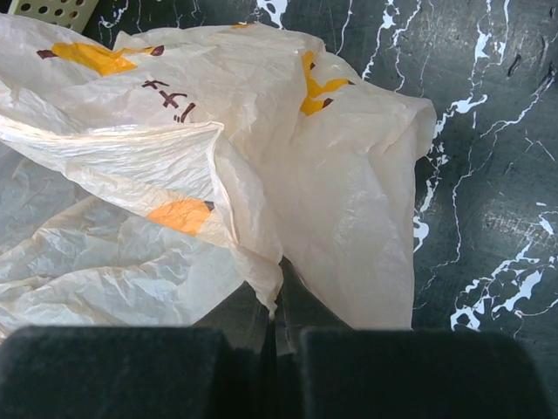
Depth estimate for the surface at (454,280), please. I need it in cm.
30.0cm
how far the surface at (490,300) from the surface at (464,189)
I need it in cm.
9.1cm
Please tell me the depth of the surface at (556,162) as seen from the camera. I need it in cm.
25.1cm
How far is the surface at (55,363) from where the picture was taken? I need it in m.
0.032m
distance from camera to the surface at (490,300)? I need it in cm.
29.3cm
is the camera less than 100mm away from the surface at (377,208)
No
